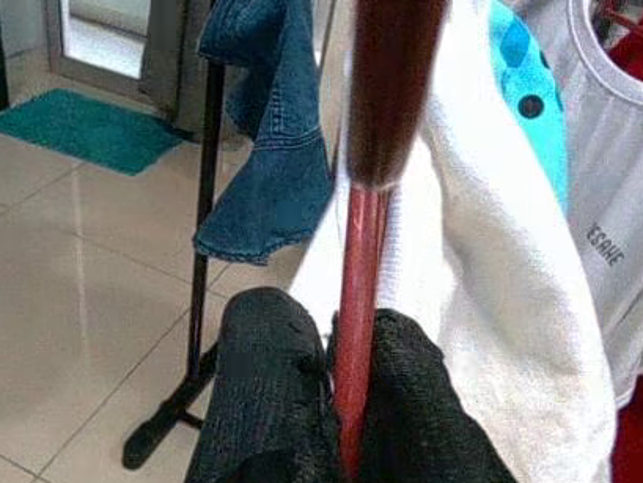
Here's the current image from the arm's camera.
Of point column 601, row 228 and point column 327, row 403, which has the smaller depth?
point column 327, row 403
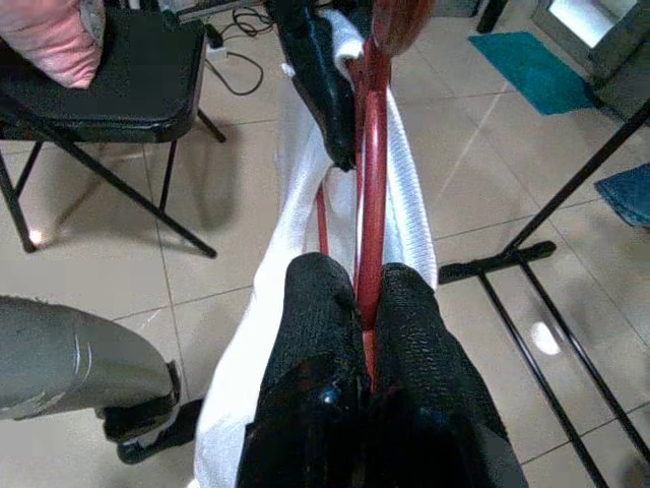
Of point column 629, row 216 and point column 57, row 95, which has the smaller depth?
point column 629, row 216
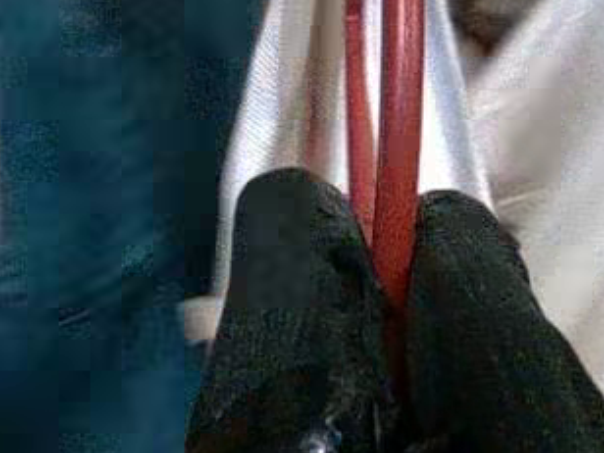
Of point column 299, row 59 and point column 546, row 36, which has the smaller depth?
point column 299, row 59
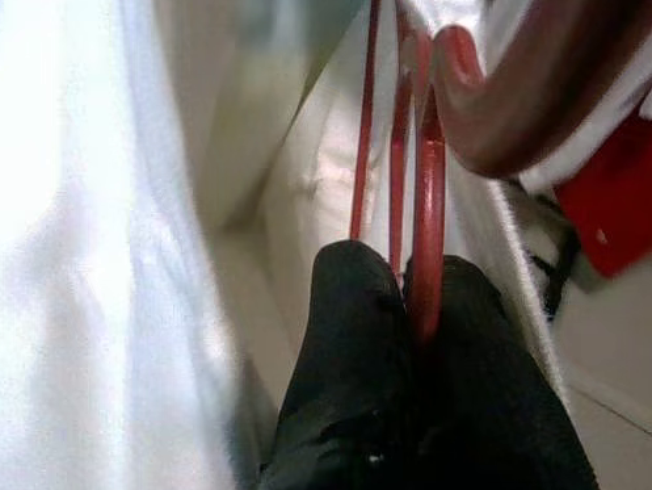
Of point column 614, row 400 and point column 436, row 256, which has the smaller depth?
point column 436, row 256
